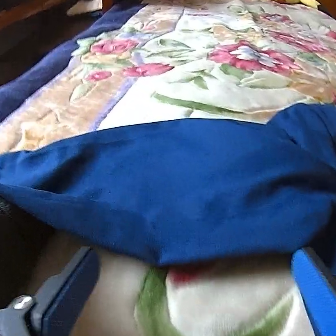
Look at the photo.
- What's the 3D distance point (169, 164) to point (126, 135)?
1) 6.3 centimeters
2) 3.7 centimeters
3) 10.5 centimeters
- 1)
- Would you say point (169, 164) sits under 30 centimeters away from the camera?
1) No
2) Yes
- 2)
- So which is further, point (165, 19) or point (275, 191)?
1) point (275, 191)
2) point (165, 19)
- 2)
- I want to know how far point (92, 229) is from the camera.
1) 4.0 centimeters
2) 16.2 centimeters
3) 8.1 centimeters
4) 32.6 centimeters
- 2)
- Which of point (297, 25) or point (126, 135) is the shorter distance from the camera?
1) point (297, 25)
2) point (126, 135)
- 2)
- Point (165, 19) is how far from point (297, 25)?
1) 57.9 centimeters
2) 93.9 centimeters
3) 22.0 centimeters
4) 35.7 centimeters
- 1)
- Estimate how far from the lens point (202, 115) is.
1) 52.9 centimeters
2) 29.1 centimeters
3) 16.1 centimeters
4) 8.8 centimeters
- 2)
